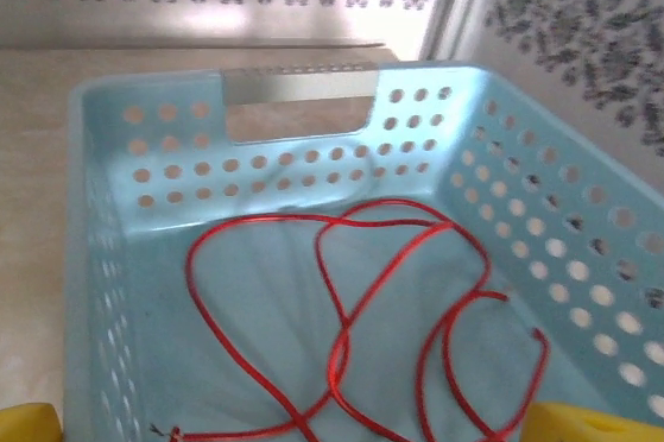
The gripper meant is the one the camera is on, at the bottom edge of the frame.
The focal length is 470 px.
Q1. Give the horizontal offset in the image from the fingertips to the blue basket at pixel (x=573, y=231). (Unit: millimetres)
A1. Right 126 mm.

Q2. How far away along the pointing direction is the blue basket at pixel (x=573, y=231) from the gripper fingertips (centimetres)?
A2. 12.1 cm.

